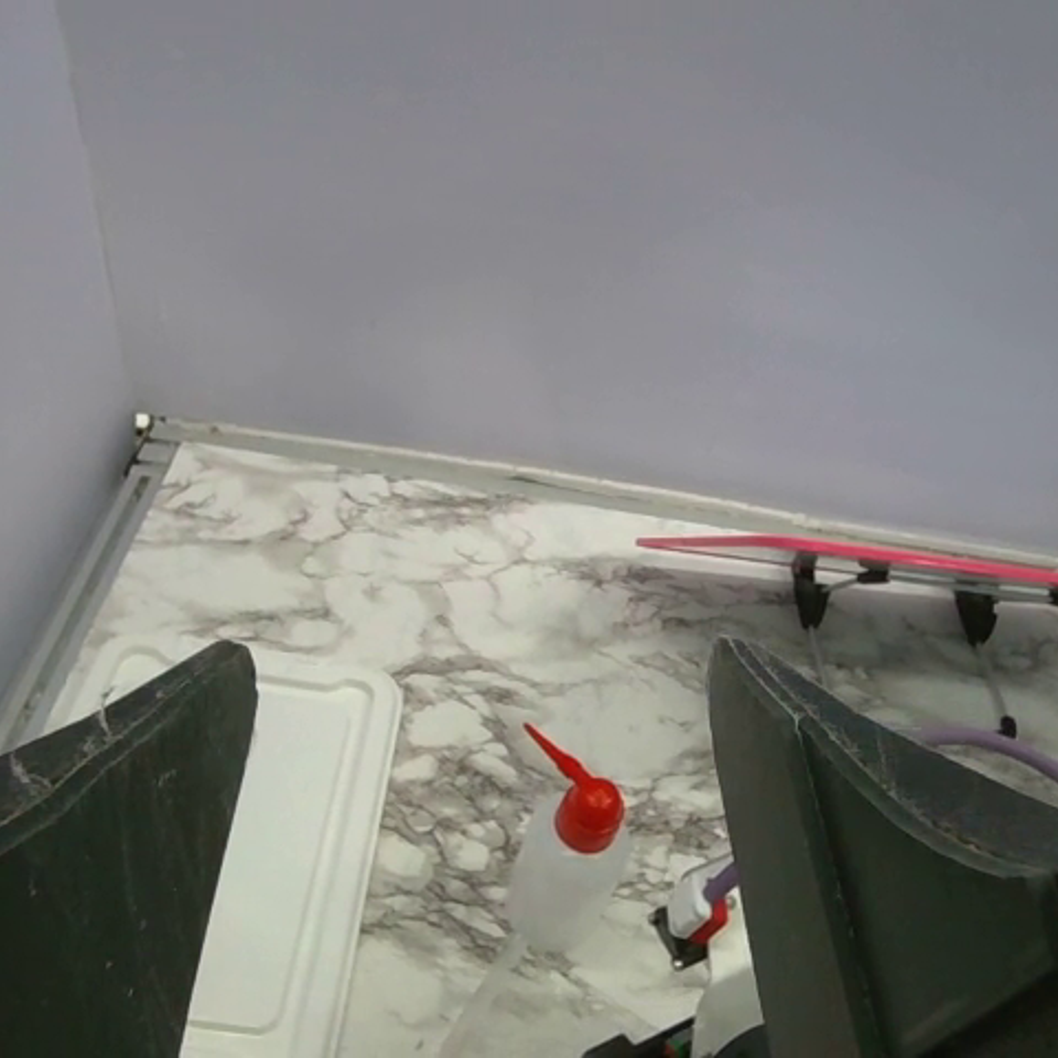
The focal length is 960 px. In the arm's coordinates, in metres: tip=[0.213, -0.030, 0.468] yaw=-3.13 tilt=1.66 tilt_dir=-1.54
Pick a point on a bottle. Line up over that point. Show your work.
Bottle: at (574, 849)
Spot straight below the gripper: below the image
Error right in the image ≈ 0.086 m
Error up in the image ≈ 0.148 m
Image right, in the arm's axes = (cos(yaw), sin(yaw)) = (cos(-3.13), sin(-3.13)) = (-1.000, -0.012)
Image up, in the arm's axes = (-sin(yaw), cos(yaw)) = (0.012, -1.000)
Move = error right × image right + error up × image up = 0.086 × (-1.000, -0.012) + 0.148 × (0.012, -1.000) = (-0.084, -0.149) m
New position = tip + move = (0.213, -0.030) + (-0.084, -0.149) = (0.129, -0.179) m
Distance to move = √((-0.084)² + (-0.149)²) = 0.171 m
Already lined up (within 0.02 m)? 0.171 ≥ 0.02, so no
